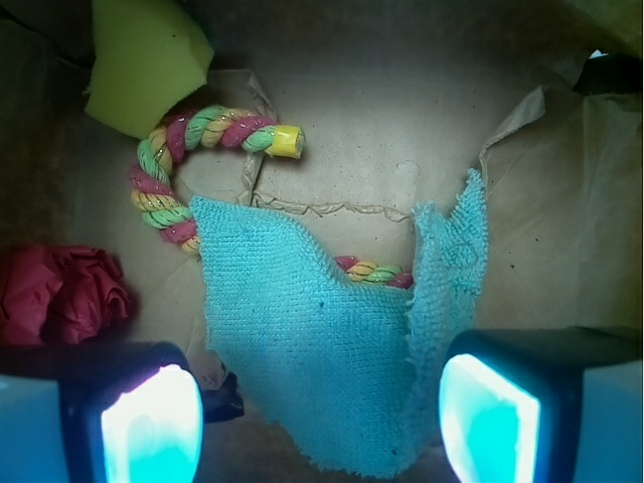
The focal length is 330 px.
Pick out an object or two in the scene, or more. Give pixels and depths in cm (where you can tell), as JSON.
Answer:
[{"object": "rope ring", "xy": [165, 167]}, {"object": "teal cloth", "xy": [311, 351], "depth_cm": 10.5}, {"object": "yellow block", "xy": [147, 59], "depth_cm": 11.9}]

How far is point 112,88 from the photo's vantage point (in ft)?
0.409

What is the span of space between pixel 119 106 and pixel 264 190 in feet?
0.227

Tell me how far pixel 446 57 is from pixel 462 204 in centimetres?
7.2

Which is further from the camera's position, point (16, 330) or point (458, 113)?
point (458, 113)

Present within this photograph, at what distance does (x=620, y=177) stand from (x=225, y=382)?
0.635ft

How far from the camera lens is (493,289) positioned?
0.145m

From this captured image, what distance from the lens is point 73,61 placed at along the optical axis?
0.141 metres

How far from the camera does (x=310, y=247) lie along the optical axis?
0.386 feet

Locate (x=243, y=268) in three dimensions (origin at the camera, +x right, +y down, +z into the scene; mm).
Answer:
(-24, 8, 126)

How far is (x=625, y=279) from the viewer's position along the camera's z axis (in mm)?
130

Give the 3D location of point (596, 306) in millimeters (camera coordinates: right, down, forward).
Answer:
(131, 27, 139)

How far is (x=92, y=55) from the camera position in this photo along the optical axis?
0.141 meters

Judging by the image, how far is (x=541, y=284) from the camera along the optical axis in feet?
0.473

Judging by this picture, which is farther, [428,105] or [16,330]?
[428,105]

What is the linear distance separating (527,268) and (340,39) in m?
0.133

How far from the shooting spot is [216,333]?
0.127 meters
